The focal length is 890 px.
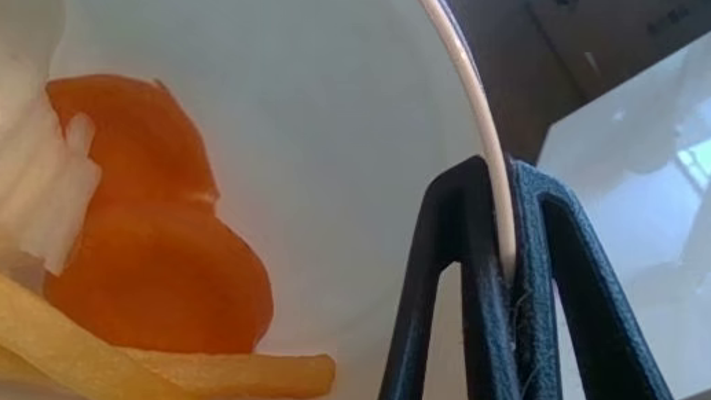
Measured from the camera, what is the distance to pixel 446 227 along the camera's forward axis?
12.2 centimetres

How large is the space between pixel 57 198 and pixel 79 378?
34mm

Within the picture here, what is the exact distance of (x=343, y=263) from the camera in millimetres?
173

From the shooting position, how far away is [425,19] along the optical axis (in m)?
0.14

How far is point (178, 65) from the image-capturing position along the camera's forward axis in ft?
0.55

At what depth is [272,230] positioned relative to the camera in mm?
178

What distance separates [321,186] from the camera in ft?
0.56

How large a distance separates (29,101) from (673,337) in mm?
516

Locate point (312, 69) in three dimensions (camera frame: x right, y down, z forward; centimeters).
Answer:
(-0.7, -2.3, 16.0)

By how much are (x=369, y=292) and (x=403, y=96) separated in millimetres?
41

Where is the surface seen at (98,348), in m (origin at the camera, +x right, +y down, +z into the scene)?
(-0.046, 0.027, 0.161)

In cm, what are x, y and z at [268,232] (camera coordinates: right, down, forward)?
(-1.7, 0.7, 17.8)

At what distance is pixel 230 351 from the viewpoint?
0.591 ft

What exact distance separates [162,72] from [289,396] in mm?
67

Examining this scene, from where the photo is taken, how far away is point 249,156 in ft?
0.57

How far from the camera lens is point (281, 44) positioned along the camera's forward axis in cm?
16.0

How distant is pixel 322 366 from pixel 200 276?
3.0 centimetres
